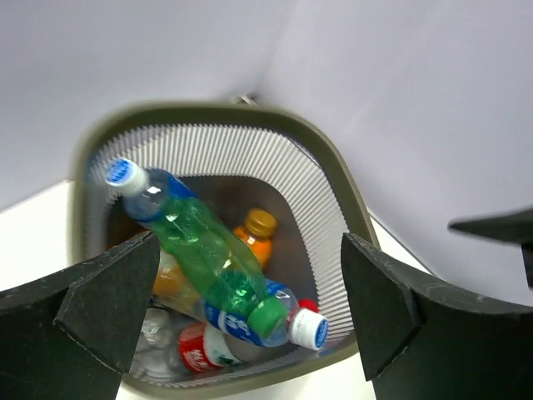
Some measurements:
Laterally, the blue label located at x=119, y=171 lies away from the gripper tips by 5in to the left.
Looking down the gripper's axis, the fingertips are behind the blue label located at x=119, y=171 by 5in.
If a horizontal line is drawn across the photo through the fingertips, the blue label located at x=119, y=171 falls above it.
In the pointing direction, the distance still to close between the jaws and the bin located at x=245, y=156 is 8in.
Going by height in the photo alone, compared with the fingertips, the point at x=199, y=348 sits lower.
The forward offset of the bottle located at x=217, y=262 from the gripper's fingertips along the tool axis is 3in.
